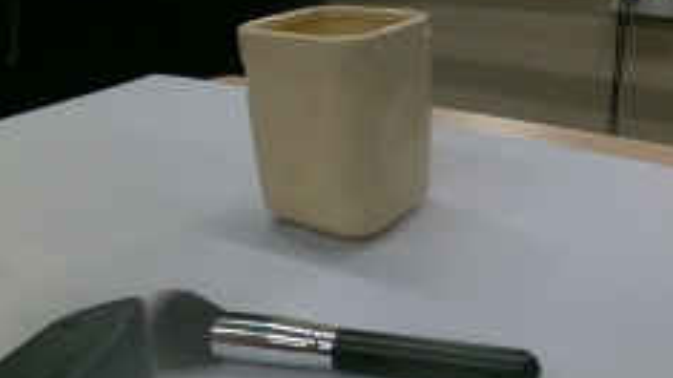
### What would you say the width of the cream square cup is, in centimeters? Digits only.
9.5

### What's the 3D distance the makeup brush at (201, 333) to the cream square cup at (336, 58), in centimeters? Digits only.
14.0

